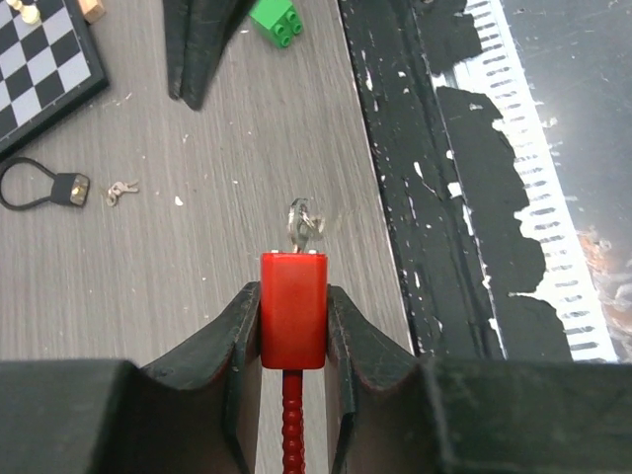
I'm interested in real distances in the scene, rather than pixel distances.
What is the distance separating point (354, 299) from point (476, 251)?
0.337ft

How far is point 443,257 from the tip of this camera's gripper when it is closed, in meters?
0.22

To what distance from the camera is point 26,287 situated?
0.45 m

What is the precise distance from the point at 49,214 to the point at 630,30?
1.845 ft

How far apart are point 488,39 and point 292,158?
0.19 metres

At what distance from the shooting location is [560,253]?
0.32 m

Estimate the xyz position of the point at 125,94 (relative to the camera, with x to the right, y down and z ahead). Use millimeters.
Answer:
(-208, -156, 456)

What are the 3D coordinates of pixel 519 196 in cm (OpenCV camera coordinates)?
(15.5, -3.1, 33.1)

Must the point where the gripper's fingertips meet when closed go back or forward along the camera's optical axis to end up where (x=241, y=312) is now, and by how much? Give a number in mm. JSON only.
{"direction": "back", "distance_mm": 38}

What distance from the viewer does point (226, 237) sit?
0.39 m

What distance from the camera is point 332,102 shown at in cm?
38.9

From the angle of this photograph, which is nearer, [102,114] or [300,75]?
[300,75]

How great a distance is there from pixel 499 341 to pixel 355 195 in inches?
6.25

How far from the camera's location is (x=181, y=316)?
392 millimetres

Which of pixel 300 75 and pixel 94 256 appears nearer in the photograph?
pixel 300 75

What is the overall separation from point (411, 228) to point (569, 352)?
5.55 inches

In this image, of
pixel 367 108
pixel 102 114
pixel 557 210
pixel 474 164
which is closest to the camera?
pixel 557 210

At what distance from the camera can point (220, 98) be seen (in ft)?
1.39

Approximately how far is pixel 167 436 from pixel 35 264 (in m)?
0.49

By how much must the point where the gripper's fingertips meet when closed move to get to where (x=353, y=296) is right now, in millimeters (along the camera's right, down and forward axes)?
(40, 30, 204)

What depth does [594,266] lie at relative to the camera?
30.9cm

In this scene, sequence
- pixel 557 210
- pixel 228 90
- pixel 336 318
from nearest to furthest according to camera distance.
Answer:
pixel 336 318
pixel 557 210
pixel 228 90

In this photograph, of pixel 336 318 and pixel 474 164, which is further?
pixel 474 164

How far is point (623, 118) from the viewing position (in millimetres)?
321

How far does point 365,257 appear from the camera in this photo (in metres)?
0.36

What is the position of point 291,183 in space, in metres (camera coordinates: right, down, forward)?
(-0.022, -0.049, 0.386)

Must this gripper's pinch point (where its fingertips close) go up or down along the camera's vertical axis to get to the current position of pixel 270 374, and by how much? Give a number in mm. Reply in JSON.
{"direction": "down", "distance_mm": 98}
